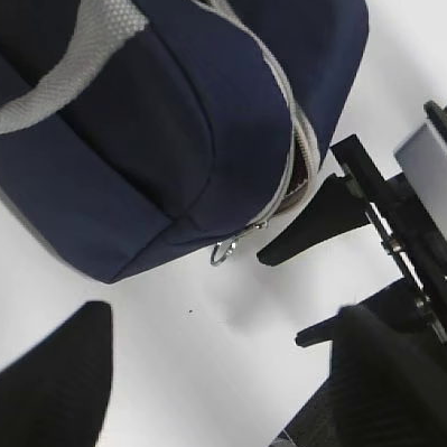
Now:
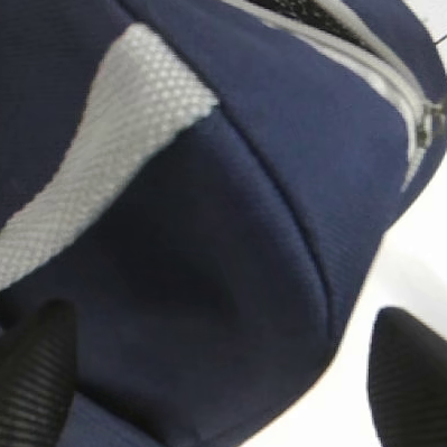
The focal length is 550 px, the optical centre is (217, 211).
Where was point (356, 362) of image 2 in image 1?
hidden
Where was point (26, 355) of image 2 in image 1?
on the gripper
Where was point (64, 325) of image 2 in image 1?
on the gripper
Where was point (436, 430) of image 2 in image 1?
on the gripper
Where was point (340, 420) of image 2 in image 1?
[344, 247]
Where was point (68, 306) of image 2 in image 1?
on the gripper
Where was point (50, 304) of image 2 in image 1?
on the gripper
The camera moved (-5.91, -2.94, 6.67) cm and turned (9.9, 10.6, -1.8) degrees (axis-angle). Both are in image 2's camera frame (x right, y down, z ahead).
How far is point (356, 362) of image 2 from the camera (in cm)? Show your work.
Match in image 1: hidden, so can't triangulate
Depth ≈ 37.0 cm
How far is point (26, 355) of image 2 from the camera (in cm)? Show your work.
Match in image 1: it moves with the camera, so can't triangulate
Depth ≈ 9.2 cm
